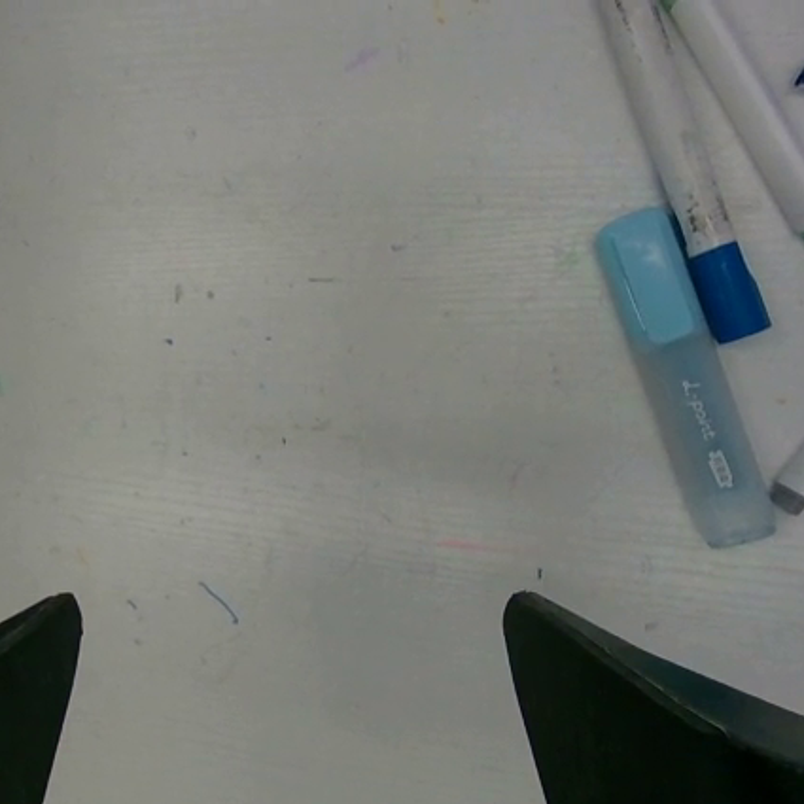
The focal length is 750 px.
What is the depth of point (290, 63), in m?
0.287
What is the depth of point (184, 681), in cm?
33.9
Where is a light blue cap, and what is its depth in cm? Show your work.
Position in the image: (646, 269)
Opposite edges: (628, 216), (669, 342)
Size in the image = sqrt((669 - 628)**2 + (342 - 216)**2) = 133 px
Real size ~ 4.4 cm
Depth = focal length * real size / size in the image = 750 * 4.4 / 133 = 24.8 cm
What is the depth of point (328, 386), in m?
0.300
